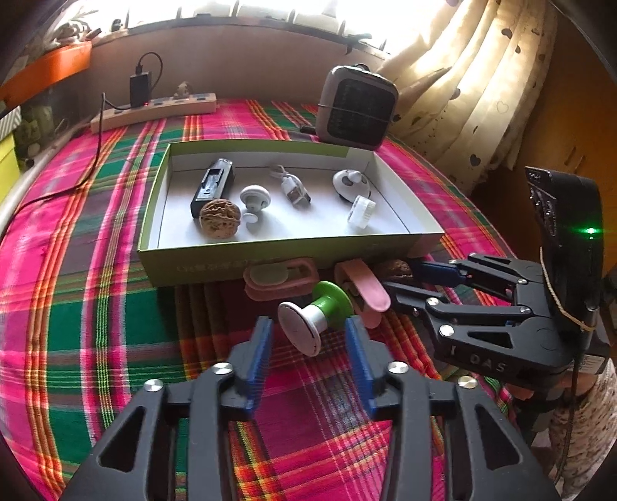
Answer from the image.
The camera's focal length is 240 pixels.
Prompt: Distance of the spot at (116, 328) relative to the spot at (375, 248)?
A. 6.6 centimeters B. 11.2 centimeters C. 18.9 centimeters D. 32.1 centimeters
Response: C

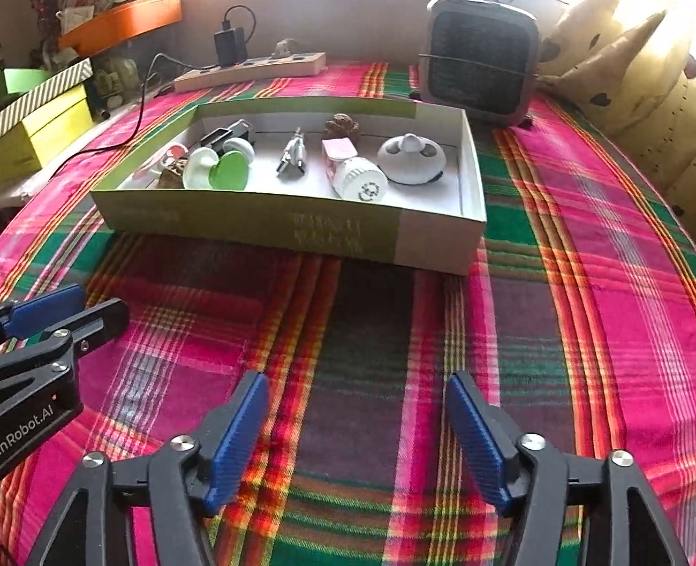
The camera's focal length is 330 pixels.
Prompt: Distance of the spot at (433, 114) relative to the spot at (358, 308)?
A. 17.5 centimeters B. 9.3 centimeters C. 33.2 centimeters
Response: A

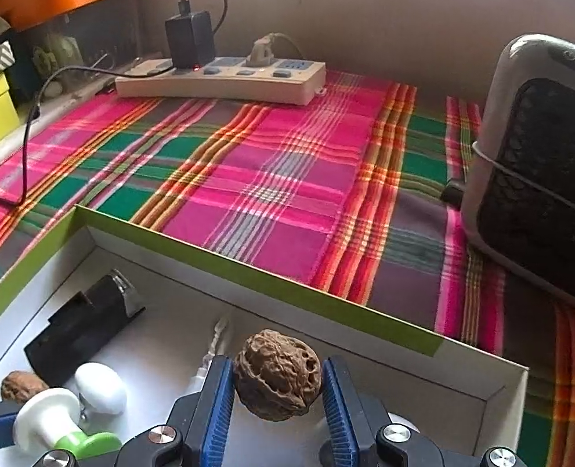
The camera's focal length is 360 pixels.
Prompt: Distance of the spot at (422, 23) relative to the spot at (43, 166)?
A. 45.8 centimeters B. 30.9 centimeters
Response: A

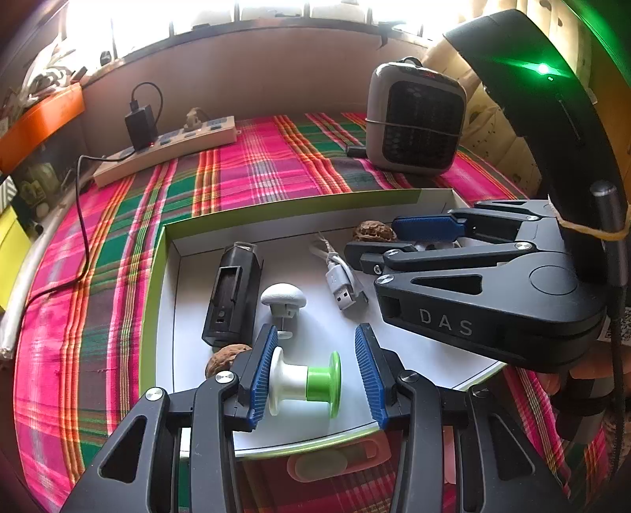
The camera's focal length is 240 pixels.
Prompt: Distance of the spot at (331, 377) relative to the spot at (237, 137)?
A. 36.8 centimeters B. 20.3 centimeters
Response: A

